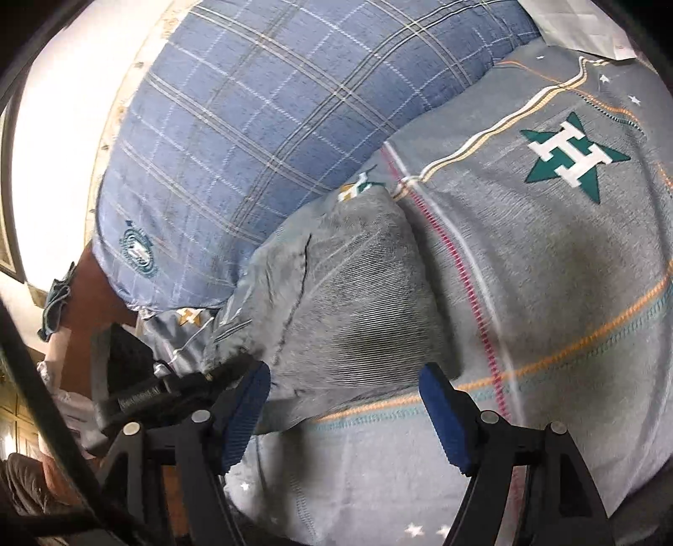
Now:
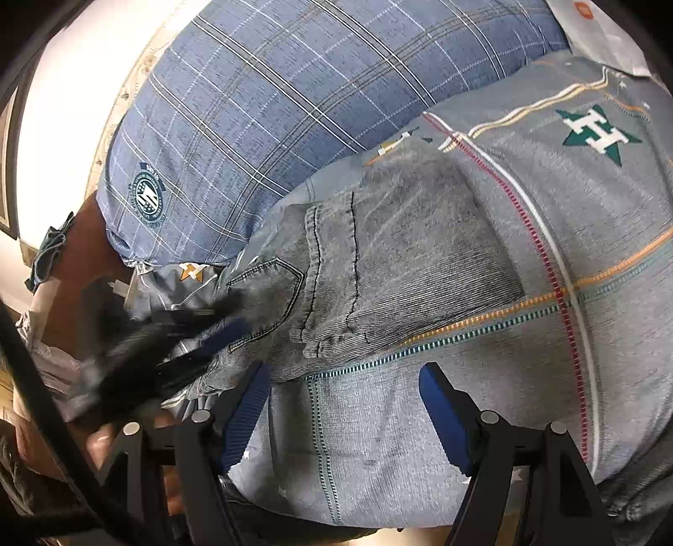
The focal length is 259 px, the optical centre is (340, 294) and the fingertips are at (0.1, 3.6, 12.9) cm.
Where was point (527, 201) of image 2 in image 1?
[473, 266]
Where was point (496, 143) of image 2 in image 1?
[446, 188]
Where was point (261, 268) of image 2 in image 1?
[240, 327]
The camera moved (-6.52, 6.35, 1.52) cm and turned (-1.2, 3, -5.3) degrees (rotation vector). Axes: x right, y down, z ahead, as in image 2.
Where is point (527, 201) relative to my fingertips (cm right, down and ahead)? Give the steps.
In image 1: (473, 266)
Lens distortion: too large to triangulate
Depth by eye ≈ 16.6 cm
Right of the camera ≈ 15.8 cm
Down from the camera ≈ -7.9 cm
Offset = (right, down, depth) − fingertips = (15.8, -7.9, 16.6) − (0.1, 3.6, 12.9) = (15.7, -11.5, 3.7) cm
Between the fingers? no
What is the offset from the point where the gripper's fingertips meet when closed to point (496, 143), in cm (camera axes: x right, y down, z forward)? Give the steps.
In image 1: (446, 188)
Lens distortion: too large to triangulate
Depth by eye ≈ 19.8 cm
Right of the camera ≈ 16.1 cm
Down from the camera ≈ -15.6 cm
Offset = (right, down, depth) − fingertips = (16.1, -15.6, 19.8) − (0.1, 3.6, 12.9) = (16.0, -19.2, 6.9) cm
Between the fingers? no
